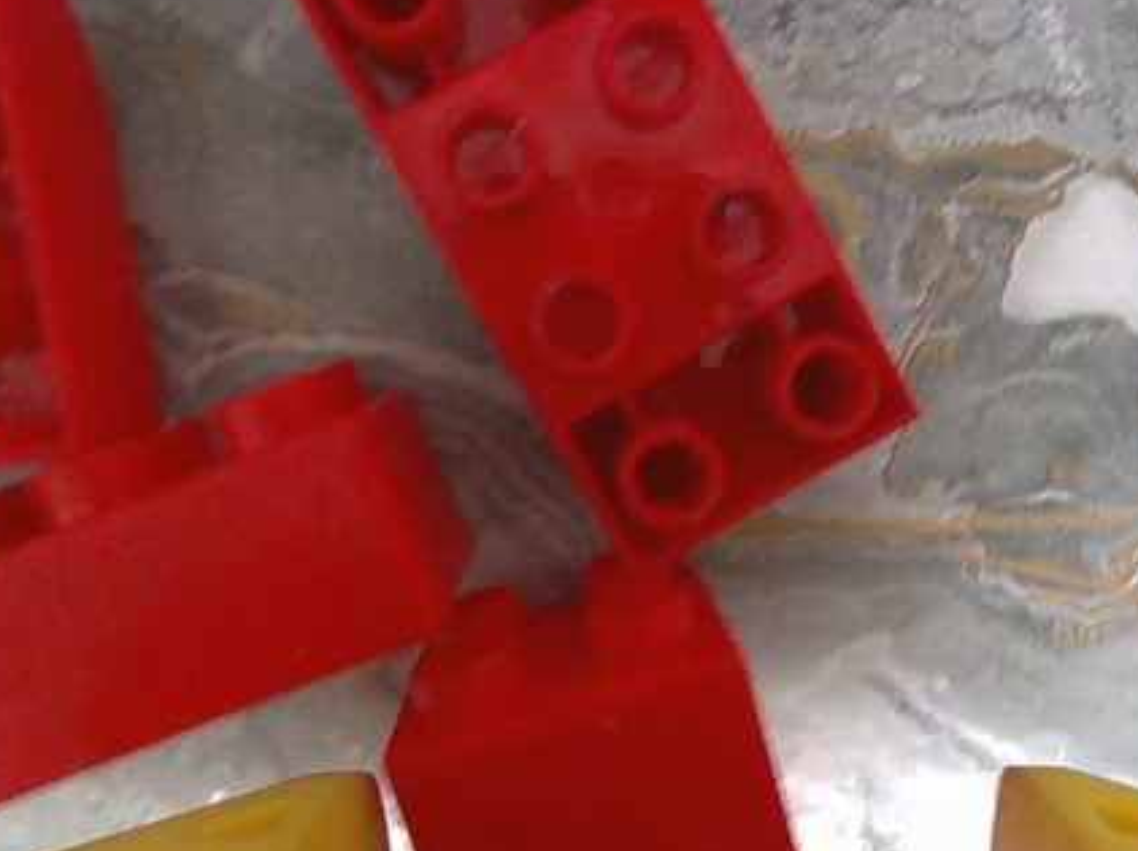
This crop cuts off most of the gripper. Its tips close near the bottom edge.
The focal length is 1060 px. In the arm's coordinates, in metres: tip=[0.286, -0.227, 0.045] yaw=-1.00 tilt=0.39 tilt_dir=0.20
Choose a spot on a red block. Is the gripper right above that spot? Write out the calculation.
Red block: pixel (582, 776)
Going straight down, the gripper lands at: (685, 832)
Offset right in the image ≈ -0.009 m
Offset up in the image ≈ 0.007 m
Image right, in the arm's axes = (cos(yaw), sin(yaw)) = (cos(-1.00), sin(-1.00)) = (0.540, -0.841)
Image up, in the arm's axes = (-sin(yaw), cos(yaw)) = (0.841, 0.540)
Move = offset right × image right + offset up × image up = -0.009 × (0.540, -0.841) + 0.007 × (0.841, 0.540) = (0.001, 0.011) m
Goal = tip + move = (0.286, -0.227) + (0.001, 0.011) = (0.287, -0.216) m
Length of the move = √(0.001² + 0.011²) = 0.011 m
Lined up (within 0.02 m)? 0.011 < 0.02, so yes
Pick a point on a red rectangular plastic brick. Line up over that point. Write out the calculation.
Red rectangular plastic brick: pixel (47, 628)
Going straight down, the gripper lands at: (685, 832)
Offset right in the image ≈ -0.051 m
Offset up in the image ≈ 0.021 m
Image right, in the arm's axes = (cos(yaw), sin(yaw)) = (cos(-1.00), sin(-1.00)) = (0.540, -0.841)
Image up, in the arm's axes = (-sin(yaw), cos(yaw)) = (0.841, 0.540)
Move = offset right × image right + offset up × image up = -0.051 × (0.540, -0.841) + 0.021 × (0.841, 0.540) = (-0.010, 0.054) m
Goal = tip + move = (0.286, -0.227) + (-0.010, 0.054) = (0.276, -0.173) m
Length of the move = √((-0.010)² + 0.054²) = 0.055 m
Already lined up (within 0.02 m)? 0.055 ≥ 0.02, so no
